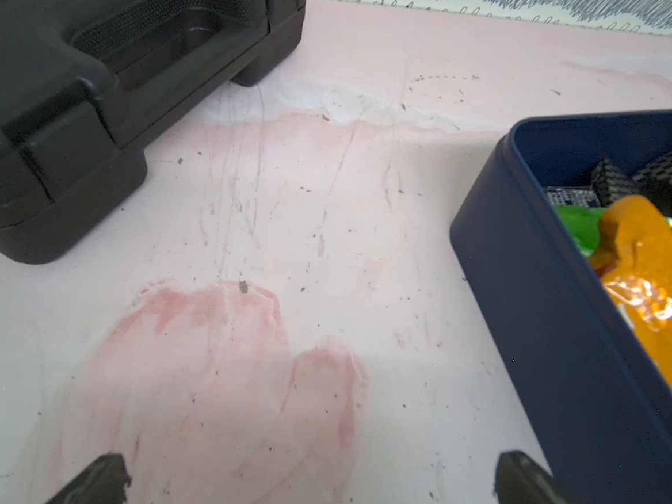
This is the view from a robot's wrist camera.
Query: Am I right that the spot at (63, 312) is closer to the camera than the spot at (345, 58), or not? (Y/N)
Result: Y
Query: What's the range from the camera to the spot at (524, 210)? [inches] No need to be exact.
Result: approximately 6 inches
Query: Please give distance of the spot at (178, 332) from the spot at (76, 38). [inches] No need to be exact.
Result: approximately 5 inches
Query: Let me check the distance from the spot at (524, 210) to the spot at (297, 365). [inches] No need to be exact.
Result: approximately 4 inches
